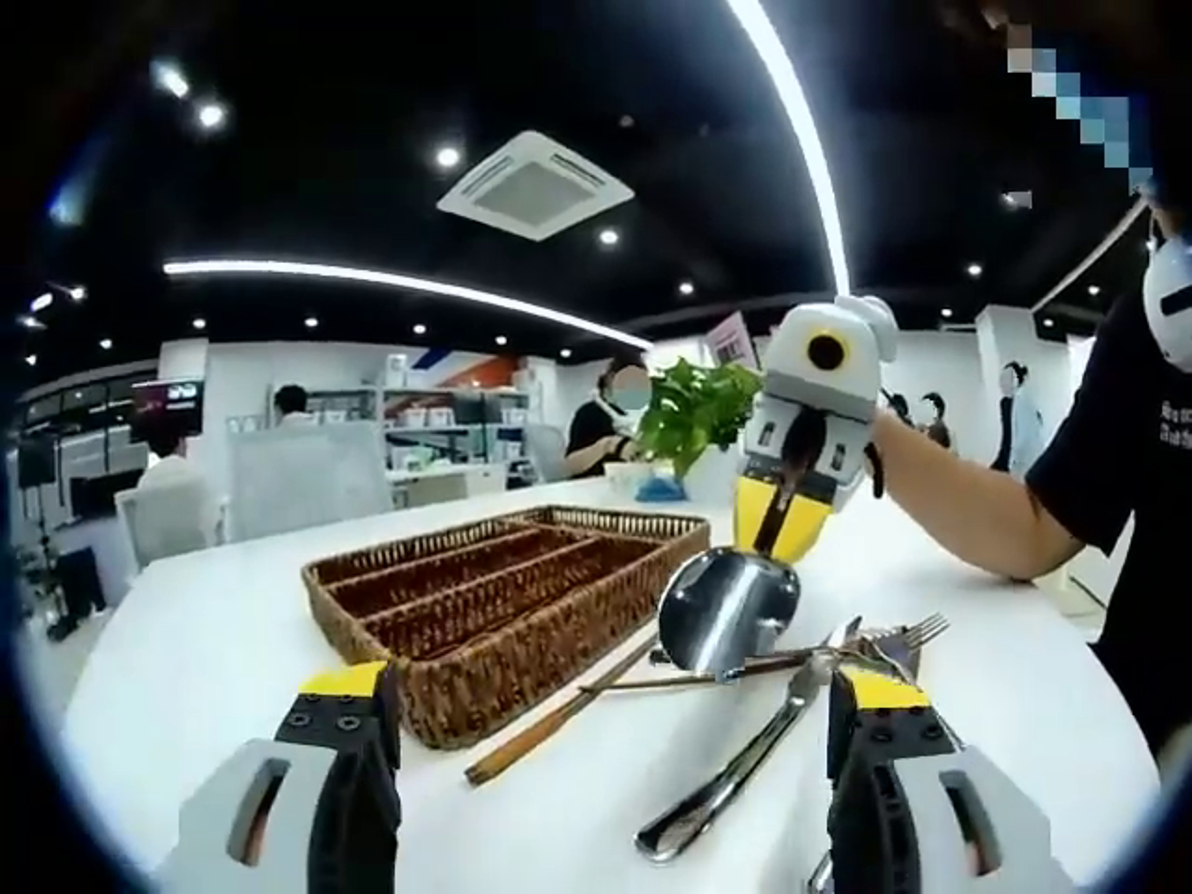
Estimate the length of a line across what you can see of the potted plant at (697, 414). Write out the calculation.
True size ≈ 24.8 cm
Edge pixels: (680, 482), (710, 368)
Size in pixels = √((710 - 680)² + (482 - 368)²) = 118 px
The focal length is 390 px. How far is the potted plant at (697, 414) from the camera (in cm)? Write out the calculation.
Depth = focal length × true size / size in pixels = 390 × 24.8 / 118 = 82.0 cm
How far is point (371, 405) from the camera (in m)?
3.901
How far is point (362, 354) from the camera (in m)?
3.950
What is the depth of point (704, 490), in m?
0.830
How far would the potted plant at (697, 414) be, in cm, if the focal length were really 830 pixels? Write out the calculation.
Depth = focal length × true size / size in pixels = 830 × 24.8 / 118 = 174.4 cm
